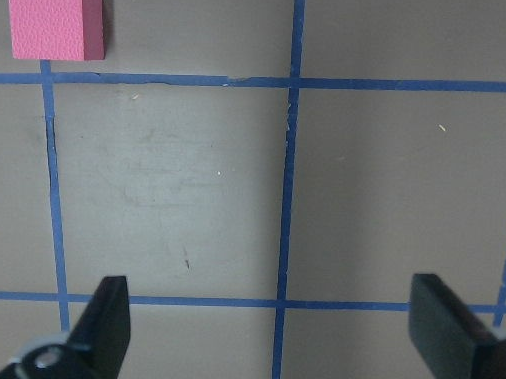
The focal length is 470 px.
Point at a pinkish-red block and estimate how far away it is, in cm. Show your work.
Location: (54, 18)
Edges: (10, 22), (101, 22)
Size in the image = 101 - 10 = 91 px
Physical size: about 7.5 cm
Depth = focal length * physical size / size in the image = 470 * 7.5 / 91 = 38.7 cm
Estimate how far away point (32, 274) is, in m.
0.508
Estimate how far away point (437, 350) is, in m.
0.125
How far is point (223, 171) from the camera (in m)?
0.474
